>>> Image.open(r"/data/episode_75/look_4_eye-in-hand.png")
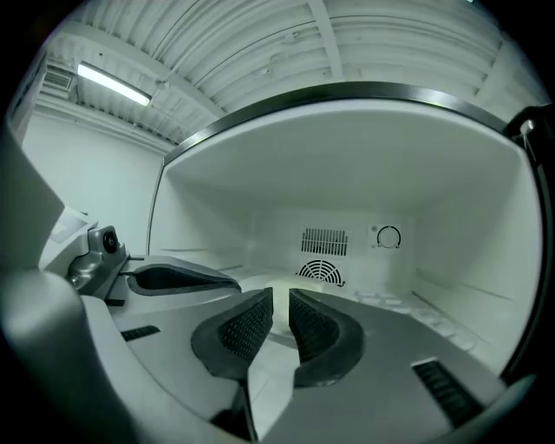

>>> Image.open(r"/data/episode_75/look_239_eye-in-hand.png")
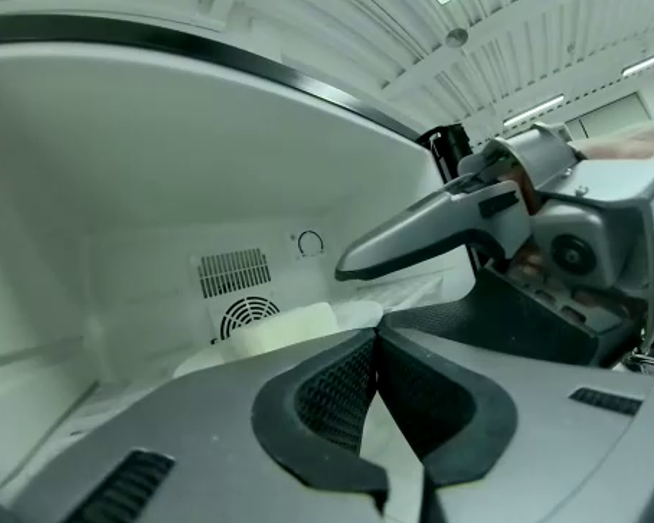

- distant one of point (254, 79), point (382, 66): point (382, 66)
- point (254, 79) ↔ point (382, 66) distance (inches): 185.2
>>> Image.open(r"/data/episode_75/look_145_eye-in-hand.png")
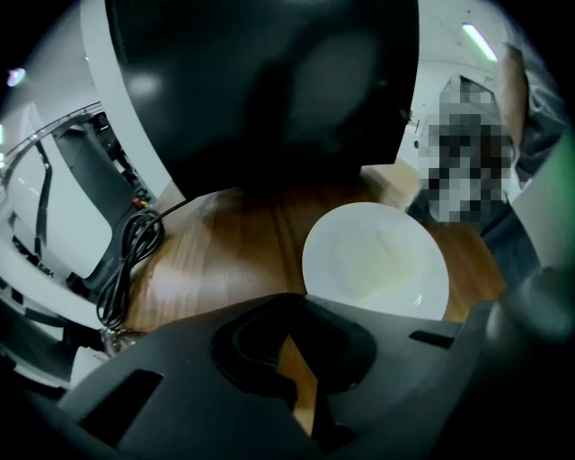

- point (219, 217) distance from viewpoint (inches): 8.0
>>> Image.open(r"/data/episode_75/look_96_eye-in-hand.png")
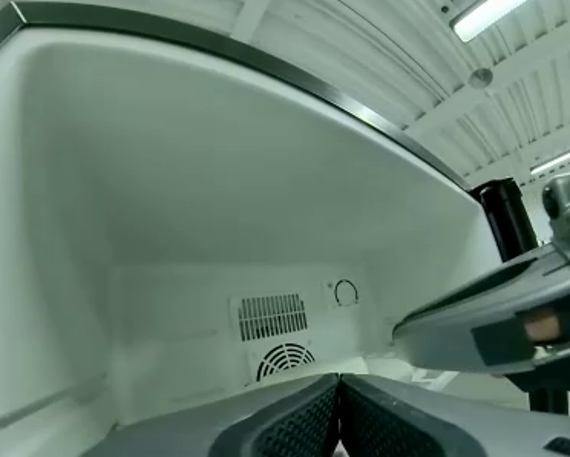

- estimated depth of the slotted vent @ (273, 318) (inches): 10.8
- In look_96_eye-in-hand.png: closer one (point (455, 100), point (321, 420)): point (321, 420)
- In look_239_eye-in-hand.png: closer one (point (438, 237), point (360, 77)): point (438, 237)
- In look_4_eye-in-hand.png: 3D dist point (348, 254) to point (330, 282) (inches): 2.6
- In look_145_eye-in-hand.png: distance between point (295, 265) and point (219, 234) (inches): 4.6
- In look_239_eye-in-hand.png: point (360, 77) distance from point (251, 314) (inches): 175.2
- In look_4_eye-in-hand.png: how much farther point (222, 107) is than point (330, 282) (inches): 94.5
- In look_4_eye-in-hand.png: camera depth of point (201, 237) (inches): 8.3
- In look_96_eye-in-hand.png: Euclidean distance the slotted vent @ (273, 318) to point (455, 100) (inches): 189.5
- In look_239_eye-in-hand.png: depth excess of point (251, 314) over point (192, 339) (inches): 1.8
